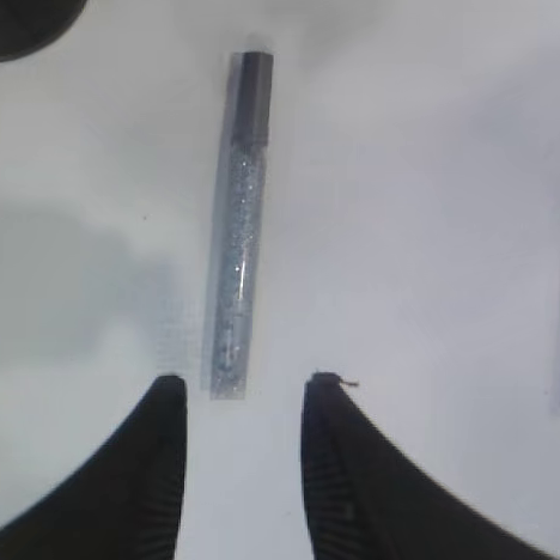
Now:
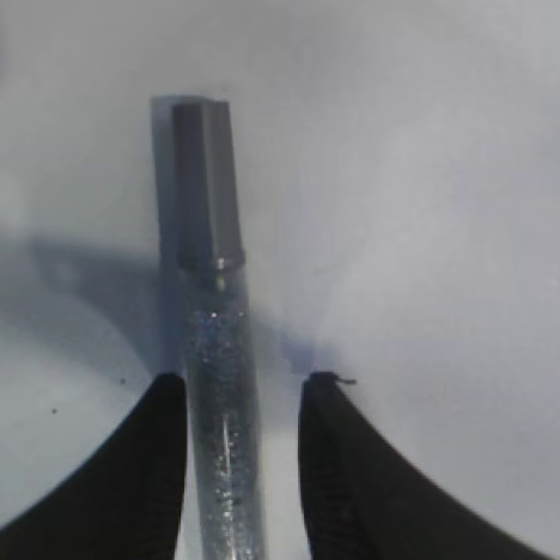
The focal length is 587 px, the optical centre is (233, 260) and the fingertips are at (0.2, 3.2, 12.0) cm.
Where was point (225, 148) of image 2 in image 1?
[268, 80]
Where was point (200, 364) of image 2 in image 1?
[235, 193]
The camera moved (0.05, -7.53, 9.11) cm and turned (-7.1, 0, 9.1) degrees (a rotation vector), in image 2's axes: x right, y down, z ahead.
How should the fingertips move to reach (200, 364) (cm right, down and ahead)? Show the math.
In image 1: (235, 193)
Lens distortion: small
With the camera's turn undone = (235, 193) rotated by (7.1, 0, -9.1) degrees = (218, 119)
Parallax in y = 119 - 364 = -245 px
Pixels from centre = 119 - 260 = -141 px
Depth = (focal length * move down - pixels from centre * move ahead) / parallax = (587 * (-7.53) - (-141) * 9.11) / (-245) = (-4420.11 - (-1284.51)) / (-245) = -3135.6 / (-245) = 12.8 cm
Right of the camera = (x - centre x) * depth / focal length = (200 - 233) * 12.8 / 587 = -0.7 cm
Down from the camera = (y - centre y) * depth / focal length = (364 - 260) * 12.8 / 587 = 2.3 cm
From the fingertips = (right, down, depth) - fingertips = (-0.7, 2.3, 12.8) - (0.2, 3.2, 12.0) = (-0.9, -0.9, 0.8) cm
Between the fingers? maybe
